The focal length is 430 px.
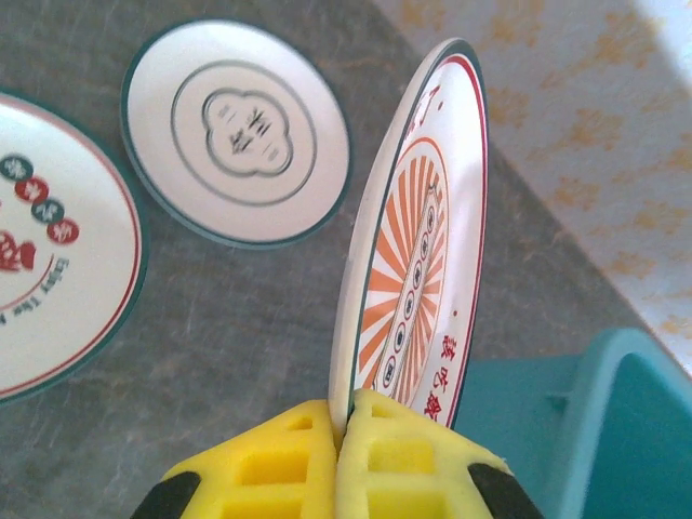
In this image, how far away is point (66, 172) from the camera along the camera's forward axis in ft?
0.862

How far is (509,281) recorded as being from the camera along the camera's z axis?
0.479 meters

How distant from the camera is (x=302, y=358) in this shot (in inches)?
13.10

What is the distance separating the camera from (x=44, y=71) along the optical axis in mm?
271

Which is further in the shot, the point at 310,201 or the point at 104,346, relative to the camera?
the point at 310,201

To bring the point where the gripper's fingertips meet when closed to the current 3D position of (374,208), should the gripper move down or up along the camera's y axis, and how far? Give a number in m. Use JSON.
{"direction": "up", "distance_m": 0.045}

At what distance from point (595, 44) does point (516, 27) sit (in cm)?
7.1

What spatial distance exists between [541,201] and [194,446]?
0.479m

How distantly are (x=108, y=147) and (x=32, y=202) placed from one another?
5.6 centimetres

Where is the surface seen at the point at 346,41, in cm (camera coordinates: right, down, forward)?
(0.6, -21.2, 41.0)

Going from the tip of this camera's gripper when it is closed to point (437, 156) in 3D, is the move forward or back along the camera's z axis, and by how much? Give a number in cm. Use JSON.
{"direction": "forward", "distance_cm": 6.3}

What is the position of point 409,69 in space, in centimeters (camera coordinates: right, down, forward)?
(7.3, -20.3, 44.9)

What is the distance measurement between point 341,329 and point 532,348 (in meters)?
0.463

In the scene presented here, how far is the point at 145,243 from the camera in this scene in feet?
0.895

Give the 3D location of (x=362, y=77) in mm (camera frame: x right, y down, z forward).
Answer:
(21, -179, 413)

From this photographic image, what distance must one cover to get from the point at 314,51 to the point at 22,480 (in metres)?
0.381

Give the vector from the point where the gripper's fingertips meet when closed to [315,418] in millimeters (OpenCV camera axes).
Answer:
(-6, -5, -13)

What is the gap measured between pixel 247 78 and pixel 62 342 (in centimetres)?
23.2

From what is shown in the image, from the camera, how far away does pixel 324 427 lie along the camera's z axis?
76 millimetres

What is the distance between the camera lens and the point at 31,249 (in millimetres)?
250

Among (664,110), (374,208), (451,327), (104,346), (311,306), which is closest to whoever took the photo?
(374,208)

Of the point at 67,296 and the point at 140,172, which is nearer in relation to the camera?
the point at 67,296

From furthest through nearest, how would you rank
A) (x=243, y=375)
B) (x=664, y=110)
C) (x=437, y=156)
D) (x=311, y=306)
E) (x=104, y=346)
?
(x=664, y=110) → (x=311, y=306) → (x=243, y=375) → (x=104, y=346) → (x=437, y=156)

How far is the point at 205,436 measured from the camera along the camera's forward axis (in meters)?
0.287

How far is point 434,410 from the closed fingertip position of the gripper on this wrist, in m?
0.123

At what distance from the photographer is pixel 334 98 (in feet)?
1.211

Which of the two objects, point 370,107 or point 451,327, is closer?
point 451,327
